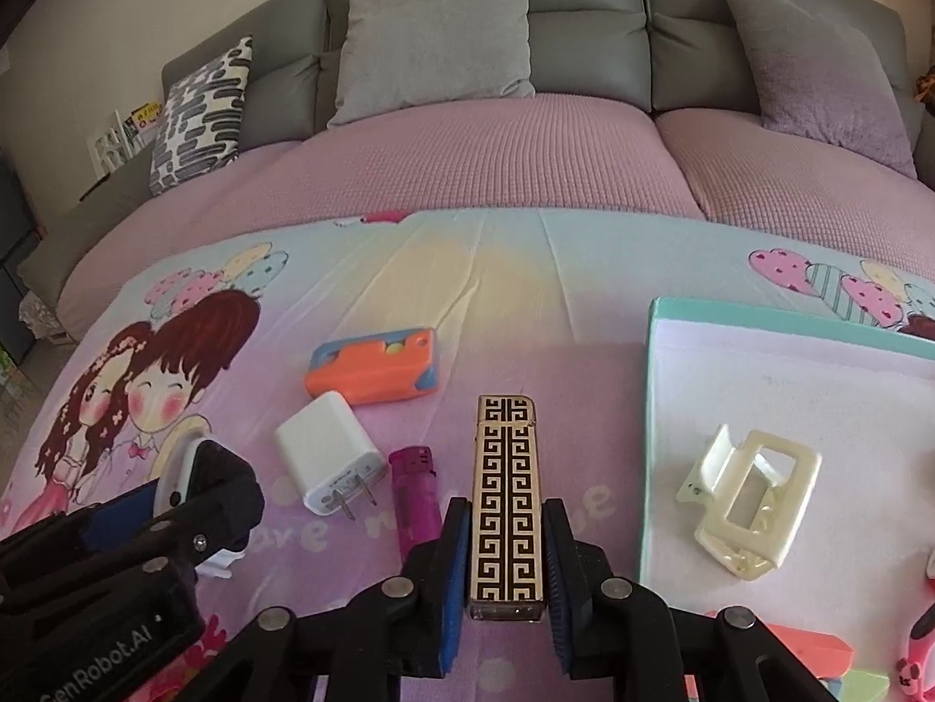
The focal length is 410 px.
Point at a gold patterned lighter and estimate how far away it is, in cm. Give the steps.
Location: (506, 499)
Endpoints: (473, 508), (540, 508)
Span in the image = 540 - 473 = 67 px
Physical span: about 1.9 cm
Depth = focal length * physical span / span in the image = 410 * 1.9 / 67 = 11.6 cm
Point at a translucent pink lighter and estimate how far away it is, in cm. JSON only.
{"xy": [417, 511], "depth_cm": 16.2}
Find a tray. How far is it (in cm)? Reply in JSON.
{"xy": [776, 375], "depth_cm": 17.8}
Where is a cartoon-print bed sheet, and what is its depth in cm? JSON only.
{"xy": [535, 303], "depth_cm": 23.4}
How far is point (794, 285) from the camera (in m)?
0.222
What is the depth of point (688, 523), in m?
0.147
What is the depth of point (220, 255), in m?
0.352
